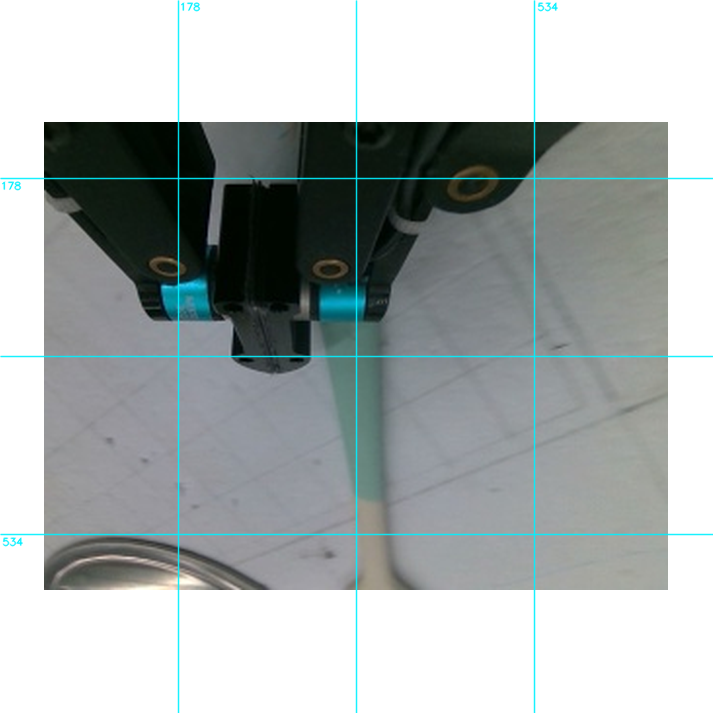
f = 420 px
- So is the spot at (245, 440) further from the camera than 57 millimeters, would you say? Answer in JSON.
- {"estimate": true}
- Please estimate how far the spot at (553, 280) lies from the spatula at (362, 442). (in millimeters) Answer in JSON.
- {"estimate_mm": 67}
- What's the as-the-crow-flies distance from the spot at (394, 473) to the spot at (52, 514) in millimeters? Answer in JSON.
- {"estimate_mm": 146}
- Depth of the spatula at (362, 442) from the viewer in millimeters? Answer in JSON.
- {"estimate_mm": 129}
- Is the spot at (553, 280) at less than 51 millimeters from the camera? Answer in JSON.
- {"estimate": false}
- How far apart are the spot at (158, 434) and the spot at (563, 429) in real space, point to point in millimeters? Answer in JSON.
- {"estimate_mm": 125}
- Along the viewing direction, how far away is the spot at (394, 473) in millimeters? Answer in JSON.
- {"estimate_mm": 133}
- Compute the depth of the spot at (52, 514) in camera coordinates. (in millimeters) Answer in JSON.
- {"estimate_mm": 166}
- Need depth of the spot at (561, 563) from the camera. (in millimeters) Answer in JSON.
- {"estimate_mm": 142}
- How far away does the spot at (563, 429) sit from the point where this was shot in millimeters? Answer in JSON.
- {"estimate_mm": 119}
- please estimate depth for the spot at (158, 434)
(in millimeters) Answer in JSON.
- {"estimate_mm": 138}
